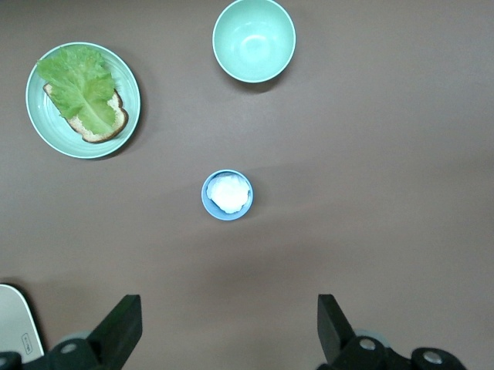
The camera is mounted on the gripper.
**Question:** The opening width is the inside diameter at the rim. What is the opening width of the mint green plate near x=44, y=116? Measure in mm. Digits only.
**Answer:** 186

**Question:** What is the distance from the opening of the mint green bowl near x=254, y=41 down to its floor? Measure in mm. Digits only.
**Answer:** 38

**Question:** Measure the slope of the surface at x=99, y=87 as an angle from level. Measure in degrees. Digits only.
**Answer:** 28

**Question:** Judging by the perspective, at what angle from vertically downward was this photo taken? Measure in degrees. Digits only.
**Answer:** 6

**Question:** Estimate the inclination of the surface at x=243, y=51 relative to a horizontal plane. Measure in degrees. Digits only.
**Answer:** 10

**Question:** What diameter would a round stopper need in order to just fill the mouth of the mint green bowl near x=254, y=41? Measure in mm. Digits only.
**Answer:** 128

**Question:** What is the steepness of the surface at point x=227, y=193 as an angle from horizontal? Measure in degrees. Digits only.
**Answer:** 1

